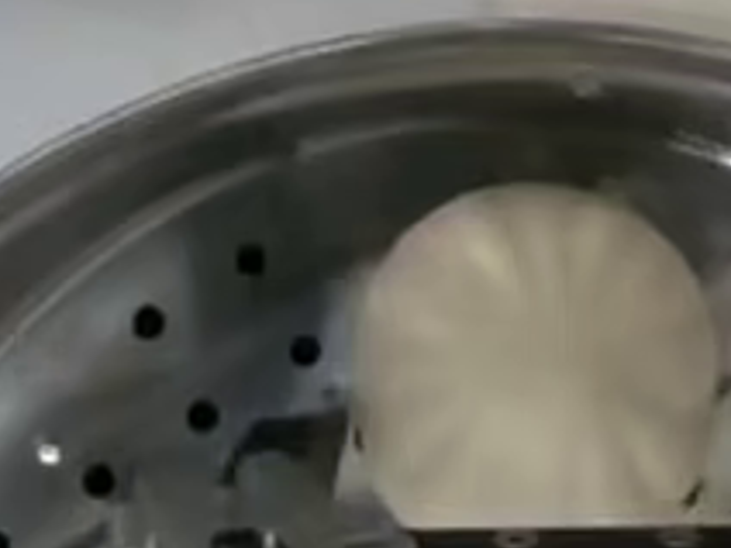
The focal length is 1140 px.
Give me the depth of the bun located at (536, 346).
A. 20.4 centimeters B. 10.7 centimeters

A.

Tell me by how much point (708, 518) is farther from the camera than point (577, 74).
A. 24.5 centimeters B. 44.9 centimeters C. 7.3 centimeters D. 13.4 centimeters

C.

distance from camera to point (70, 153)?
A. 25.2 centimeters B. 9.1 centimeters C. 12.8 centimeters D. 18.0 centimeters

D.

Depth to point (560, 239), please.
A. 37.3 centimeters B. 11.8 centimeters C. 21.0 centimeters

C.

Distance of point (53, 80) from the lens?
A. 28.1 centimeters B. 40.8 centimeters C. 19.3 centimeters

B.

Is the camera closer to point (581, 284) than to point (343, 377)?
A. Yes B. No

A.

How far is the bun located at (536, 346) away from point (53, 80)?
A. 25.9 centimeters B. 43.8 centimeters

A.

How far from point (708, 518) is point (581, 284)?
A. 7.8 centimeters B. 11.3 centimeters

A.

